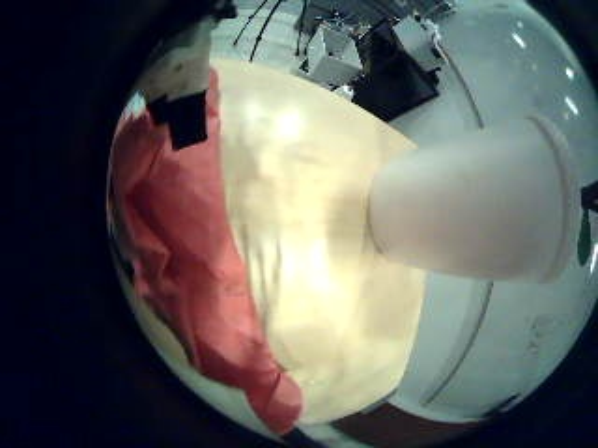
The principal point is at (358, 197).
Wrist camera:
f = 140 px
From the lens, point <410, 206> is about 13.0 cm away.
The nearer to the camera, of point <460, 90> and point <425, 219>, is point <425, 219>.
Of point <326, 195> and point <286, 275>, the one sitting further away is point <326, 195>.
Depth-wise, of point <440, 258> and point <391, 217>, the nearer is point <440, 258>.
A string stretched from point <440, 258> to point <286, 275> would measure 14.4 cm.
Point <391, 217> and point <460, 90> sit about 97.7 cm from each other.
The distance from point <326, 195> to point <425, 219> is 10.1 cm.
